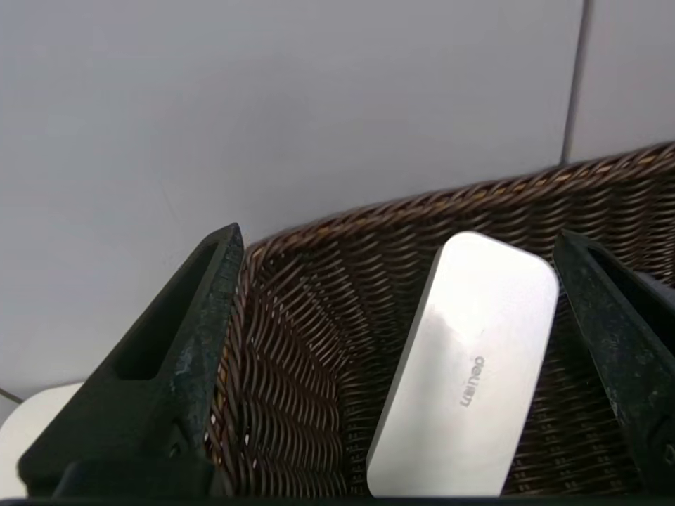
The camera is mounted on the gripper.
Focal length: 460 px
<question>Estimate the distance from the camera to the surface at 498,24.
A. 17.9cm
B. 77.6cm
C. 161.8cm
D. 37.2cm</question>
<answer>A. 17.9cm</answer>
<question>Is the surface at 583,230 nearer than 9.9cm to the camera or not?
A. Yes
B. No</question>
<answer>B. No</answer>
<question>How far is the surface at 325,206 beyond the surface at 230,412 as seen from the camera?
A. 2.7cm
B. 5.6cm</question>
<answer>B. 5.6cm</answer>
<question>Is the surface at 511,339 more distant from the camera than 10cm?
A. No
B. Yes</question>
<answer>B. Yes</answer>
<question>Estimate the distance that separates the surface at 583,230 and the surface at 325,206.
A. 21.9cm
B. 14.0cm
C. 34.3cm</question>
<answer>B. 14.0cm</answer>
